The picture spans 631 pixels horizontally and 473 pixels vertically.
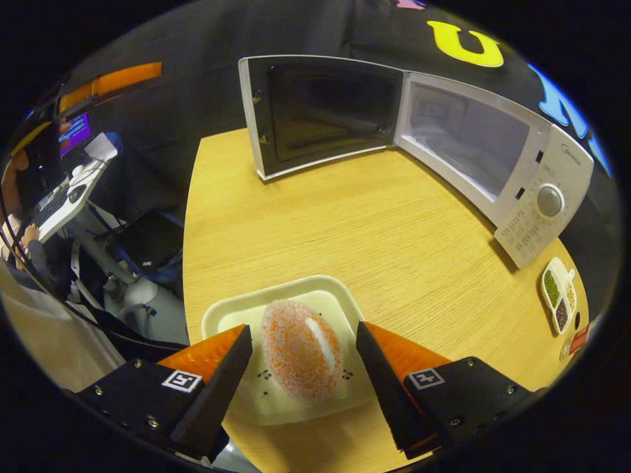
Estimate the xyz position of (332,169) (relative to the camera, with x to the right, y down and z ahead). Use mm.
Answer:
(33, -139, 367)

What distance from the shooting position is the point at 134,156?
2.395 ft

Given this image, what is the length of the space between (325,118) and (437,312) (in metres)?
0.36

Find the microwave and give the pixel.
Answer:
[472,145]

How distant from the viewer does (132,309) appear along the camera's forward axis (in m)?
0.83

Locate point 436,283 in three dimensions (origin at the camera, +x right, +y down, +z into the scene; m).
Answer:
(0.142, 0.060, 0.210)

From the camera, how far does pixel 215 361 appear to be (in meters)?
0.09

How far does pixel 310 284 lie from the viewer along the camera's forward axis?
202 millimetres

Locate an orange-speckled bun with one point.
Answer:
[302, 349]

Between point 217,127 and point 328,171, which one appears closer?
point 328,171

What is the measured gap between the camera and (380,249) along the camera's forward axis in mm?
244

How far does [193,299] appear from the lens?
192 millimetres

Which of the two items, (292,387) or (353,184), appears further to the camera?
(353,184)

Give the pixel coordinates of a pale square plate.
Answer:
(282, 309)

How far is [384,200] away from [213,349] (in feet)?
1.00

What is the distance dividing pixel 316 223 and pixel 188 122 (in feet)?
3.67

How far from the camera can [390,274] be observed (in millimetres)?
219

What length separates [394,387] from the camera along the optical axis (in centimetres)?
6.9

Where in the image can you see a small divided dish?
(558, 296)

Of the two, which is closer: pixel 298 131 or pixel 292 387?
pixel 292 387

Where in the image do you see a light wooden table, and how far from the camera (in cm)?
(302, 223), 27.2 cm

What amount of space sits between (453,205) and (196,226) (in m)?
0.42
